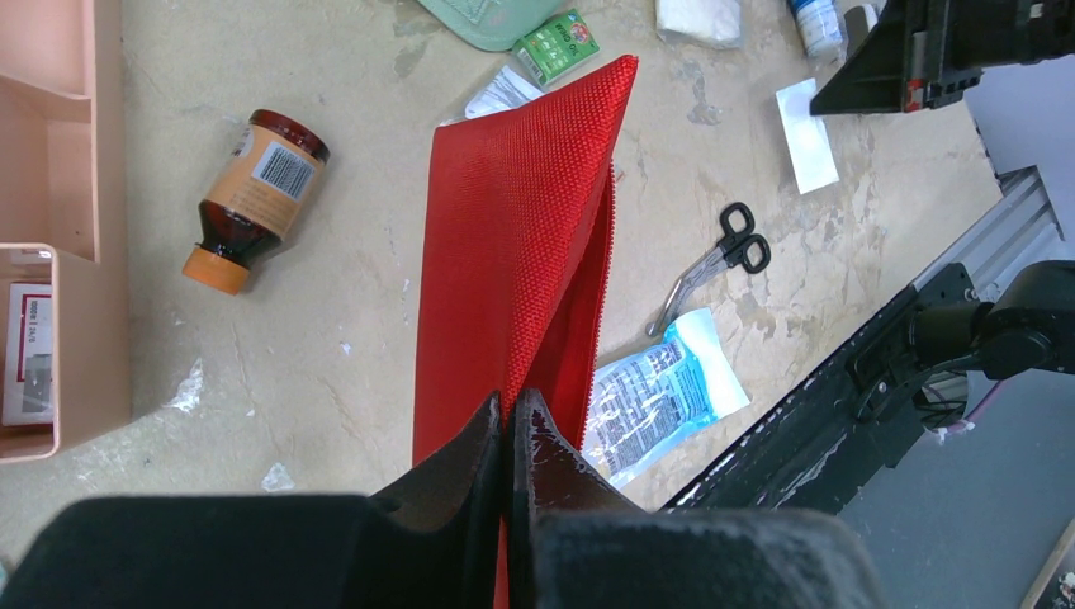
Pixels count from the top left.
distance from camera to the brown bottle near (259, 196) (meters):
0.283
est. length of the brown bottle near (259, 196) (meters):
0.099
